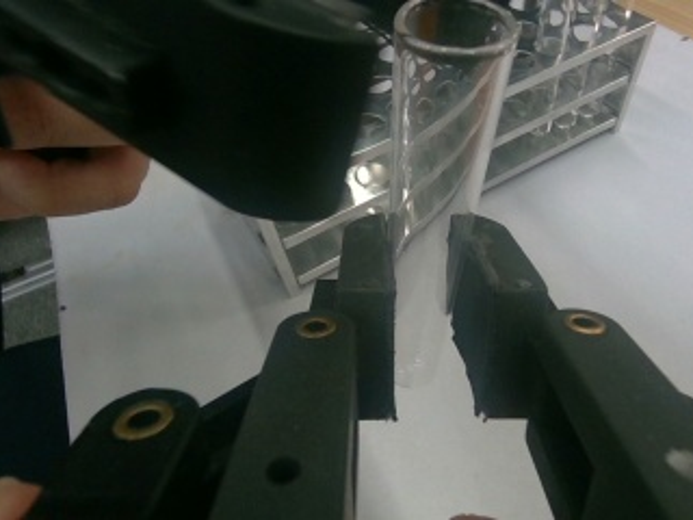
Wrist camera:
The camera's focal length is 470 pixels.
dist the metal tube rack at (533,98) to the spot at pixel (9,438)? A rough figure will do. Answer in a sentence.

They're about 0.35 m apart.

The metal tube rack at (533,98) is how far from the camera? A rough figure will do. Tell me briefly.

0.25 m from the camera.

So is the spot at pixel (208,449) further from the camera than 0.14 m, would you say? Answer yes or no.

no

How far does the spot at pixel (167,254) lie from the point of view of this shot? A rough figure will do. Tell me briefly.

Roughly 0.29 m from the viewpoint.

